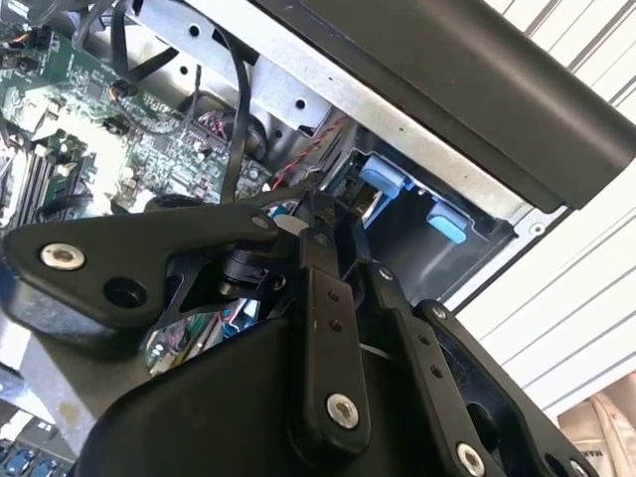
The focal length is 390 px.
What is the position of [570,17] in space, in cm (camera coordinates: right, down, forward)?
(16.1, -14.0, 24.7)

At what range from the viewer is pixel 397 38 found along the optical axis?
116 millimetres

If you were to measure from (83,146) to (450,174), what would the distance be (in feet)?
0.965

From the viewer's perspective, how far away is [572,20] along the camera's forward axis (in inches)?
9.73

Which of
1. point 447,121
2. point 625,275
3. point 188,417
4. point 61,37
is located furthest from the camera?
point 625,275

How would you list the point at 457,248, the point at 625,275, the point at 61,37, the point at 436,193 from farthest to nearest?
the point at 625,275
the point at 61,37
the point at 457,248
the point at 436,193

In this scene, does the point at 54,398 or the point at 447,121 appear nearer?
the point at 54,398

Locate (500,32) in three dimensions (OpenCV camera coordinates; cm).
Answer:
(5.5, -6.2, 11.7)

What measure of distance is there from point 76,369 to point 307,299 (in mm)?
45

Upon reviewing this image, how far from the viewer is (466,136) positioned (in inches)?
5.01

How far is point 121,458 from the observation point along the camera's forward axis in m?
0.050

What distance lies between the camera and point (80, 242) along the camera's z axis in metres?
0.073

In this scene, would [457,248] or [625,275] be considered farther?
[625,275]

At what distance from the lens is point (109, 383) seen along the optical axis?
0.063m

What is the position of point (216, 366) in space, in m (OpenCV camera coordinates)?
(-0.018, 0.023, 0.069)

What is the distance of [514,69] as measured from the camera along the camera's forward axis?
0.387 feet

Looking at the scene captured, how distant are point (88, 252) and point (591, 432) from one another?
2.123 feet

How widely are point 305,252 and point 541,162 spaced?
8.3cm

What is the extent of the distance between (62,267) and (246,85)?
0.497 feet

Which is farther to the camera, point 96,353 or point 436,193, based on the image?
point 436,193

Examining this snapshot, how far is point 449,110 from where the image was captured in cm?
12.3

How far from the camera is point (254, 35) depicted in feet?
0.396
